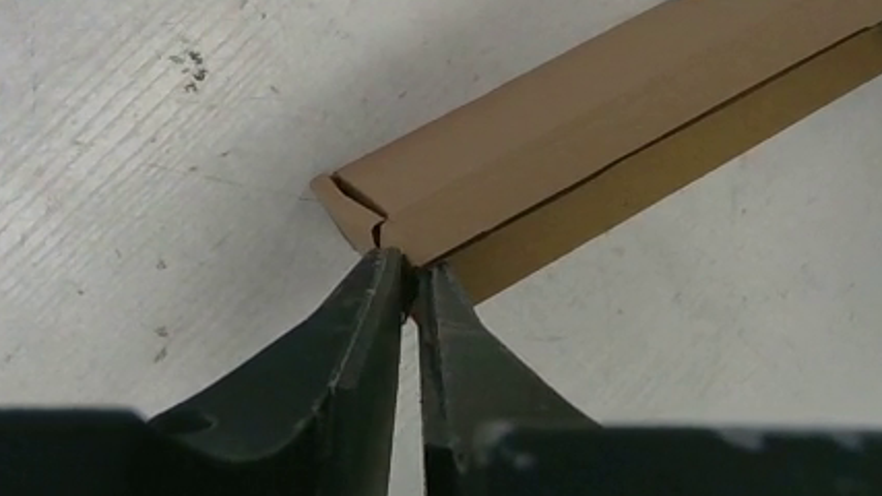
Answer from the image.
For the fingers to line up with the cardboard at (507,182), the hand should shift 2 centimeters right.
